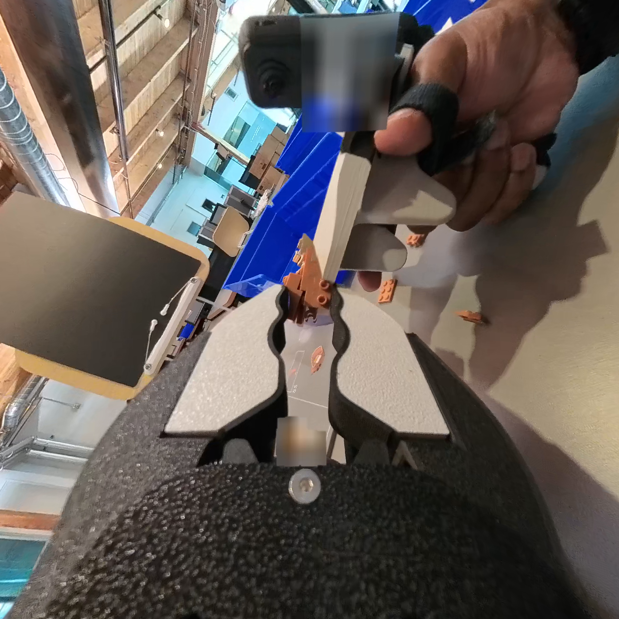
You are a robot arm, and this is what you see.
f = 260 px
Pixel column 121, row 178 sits 493 centimeters from the camera.
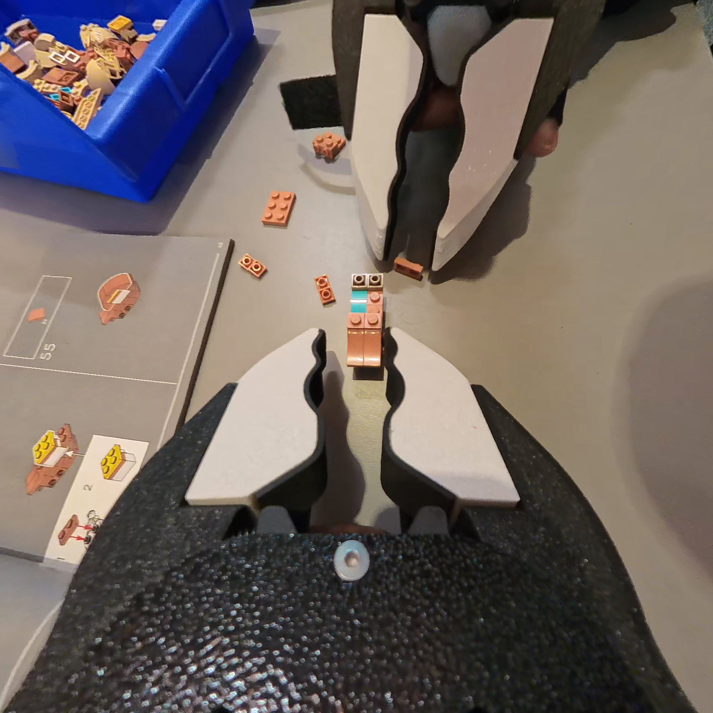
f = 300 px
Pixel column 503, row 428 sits 8 centimeters from the camera.
